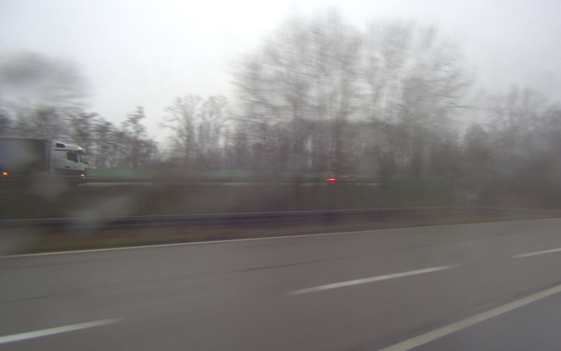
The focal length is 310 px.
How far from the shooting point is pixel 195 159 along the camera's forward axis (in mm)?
20895

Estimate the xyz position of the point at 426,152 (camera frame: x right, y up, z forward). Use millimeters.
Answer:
(11197, 1712, 24547)

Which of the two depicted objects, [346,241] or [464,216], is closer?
[346,241]

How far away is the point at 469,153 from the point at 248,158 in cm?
2078

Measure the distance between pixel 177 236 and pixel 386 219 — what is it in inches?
322

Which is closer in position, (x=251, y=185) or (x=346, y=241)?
(x=346, y=241)

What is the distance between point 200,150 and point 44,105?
9.51 m

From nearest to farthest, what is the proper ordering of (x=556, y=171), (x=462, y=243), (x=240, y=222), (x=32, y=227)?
(x=32, y=227)
(x=462, y=243)
(x=240, y=222)
(x=556, y=171)

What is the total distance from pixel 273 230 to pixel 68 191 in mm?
17096

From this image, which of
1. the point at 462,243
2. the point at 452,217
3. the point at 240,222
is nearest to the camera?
the point at 462,243

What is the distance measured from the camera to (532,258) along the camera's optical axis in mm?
6488

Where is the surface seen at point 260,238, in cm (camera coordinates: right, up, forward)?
(-53, -159, 831)

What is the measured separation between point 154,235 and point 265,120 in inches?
700

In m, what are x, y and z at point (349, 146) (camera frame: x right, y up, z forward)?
(4.18, 1.69, 19.37)

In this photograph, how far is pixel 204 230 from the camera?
8830 mm

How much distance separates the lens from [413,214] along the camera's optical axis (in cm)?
1332

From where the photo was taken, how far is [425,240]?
26.9 ft

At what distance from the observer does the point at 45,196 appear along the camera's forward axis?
62.1ft

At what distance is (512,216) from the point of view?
1431cm

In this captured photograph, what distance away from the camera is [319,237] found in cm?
825

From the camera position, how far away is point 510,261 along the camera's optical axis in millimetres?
6253

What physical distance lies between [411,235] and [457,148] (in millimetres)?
17689

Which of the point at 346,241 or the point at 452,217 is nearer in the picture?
the point at 346,241
